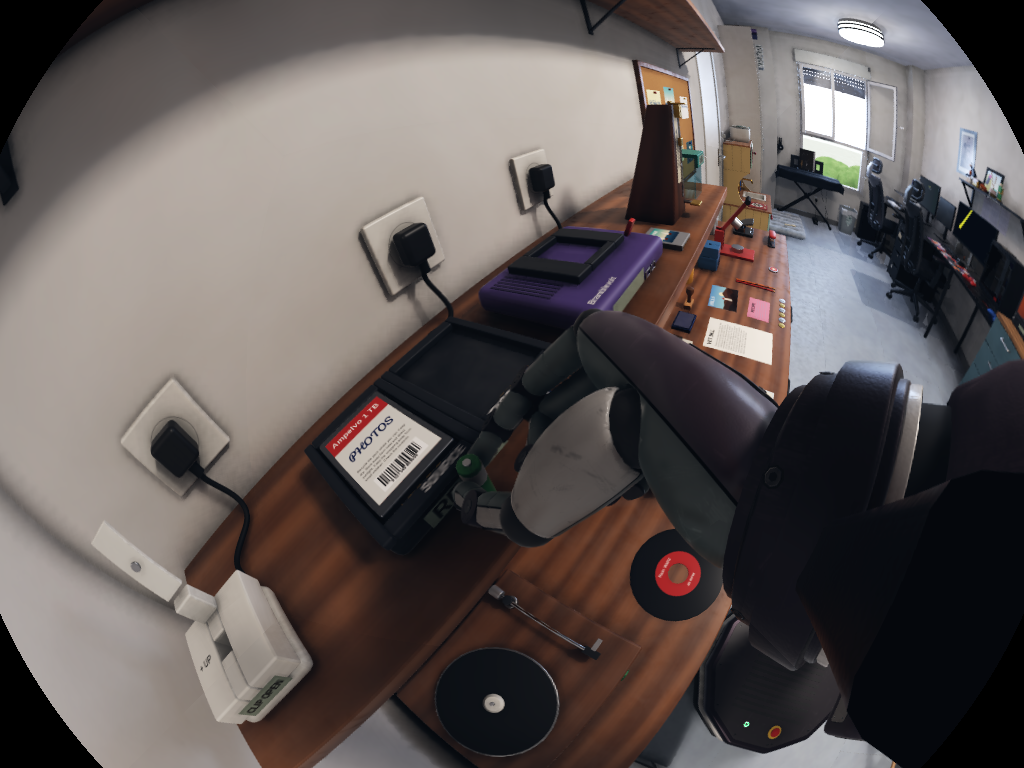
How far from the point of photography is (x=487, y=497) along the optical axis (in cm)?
13.5

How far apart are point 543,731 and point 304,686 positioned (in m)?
0.37

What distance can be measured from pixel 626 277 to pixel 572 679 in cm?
53.6

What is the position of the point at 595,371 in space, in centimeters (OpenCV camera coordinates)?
(2.6, -0.4, 10.5)

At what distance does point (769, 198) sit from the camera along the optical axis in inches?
89.59

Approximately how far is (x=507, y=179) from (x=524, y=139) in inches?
3.15

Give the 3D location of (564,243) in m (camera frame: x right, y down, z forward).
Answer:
(0.066, -0.176, 0.396)

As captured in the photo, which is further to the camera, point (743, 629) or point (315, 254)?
point (743, 629)

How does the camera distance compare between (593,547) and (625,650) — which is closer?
(625,650)

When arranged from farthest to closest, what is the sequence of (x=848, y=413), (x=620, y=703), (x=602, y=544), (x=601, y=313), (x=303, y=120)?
(x=602, y=544)
(x=620, y=703)
(x=303, y=120)
(x=601, y=313)
(x=848, y=413)

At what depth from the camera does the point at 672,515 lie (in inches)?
2.53

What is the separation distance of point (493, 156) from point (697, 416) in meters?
0.46

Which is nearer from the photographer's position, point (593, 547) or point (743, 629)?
point (593, 547)

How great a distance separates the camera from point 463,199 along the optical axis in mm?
379

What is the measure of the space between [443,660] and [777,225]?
463.8 cm

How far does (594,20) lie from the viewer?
1.347 feet

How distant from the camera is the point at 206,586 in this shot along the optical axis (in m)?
0.19

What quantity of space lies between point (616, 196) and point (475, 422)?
0.64 metres

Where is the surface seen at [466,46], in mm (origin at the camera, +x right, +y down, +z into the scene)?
(-58, -431, 275)

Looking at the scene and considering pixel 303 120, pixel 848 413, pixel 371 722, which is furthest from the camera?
pixel 371 722

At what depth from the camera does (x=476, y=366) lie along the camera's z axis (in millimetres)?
276

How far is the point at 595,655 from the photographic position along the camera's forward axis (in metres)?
0.35

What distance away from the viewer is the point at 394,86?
0.805ft
